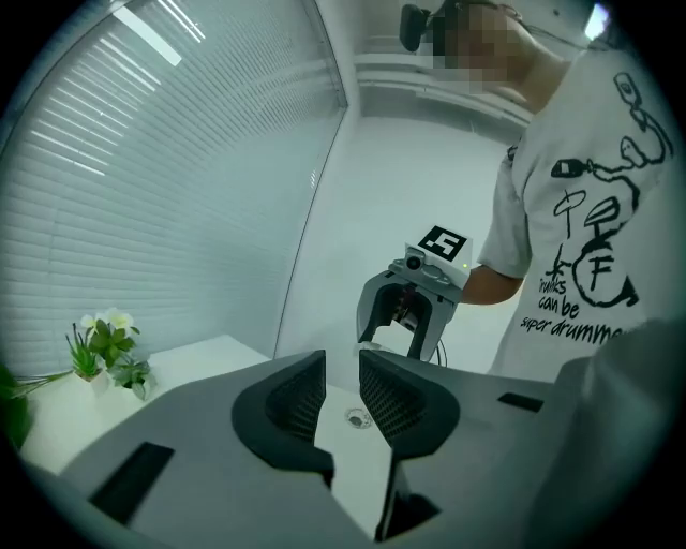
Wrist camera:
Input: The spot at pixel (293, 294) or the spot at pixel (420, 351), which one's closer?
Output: the spot at pixel (420, 351)
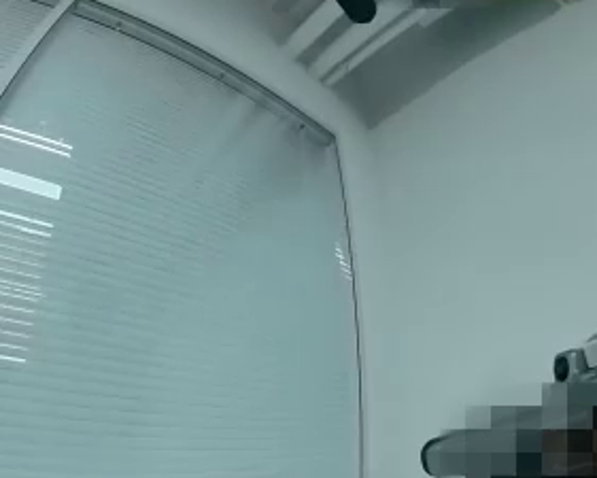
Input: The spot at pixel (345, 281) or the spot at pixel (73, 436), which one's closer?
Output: the spot at pixel (73, 436)
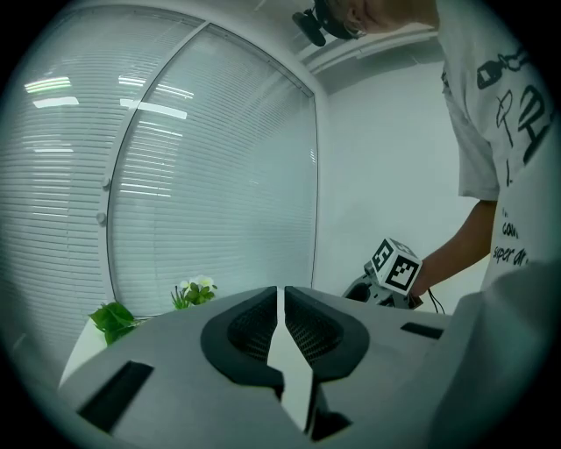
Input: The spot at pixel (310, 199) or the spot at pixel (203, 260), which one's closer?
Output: the spot at pixel (203, 260)
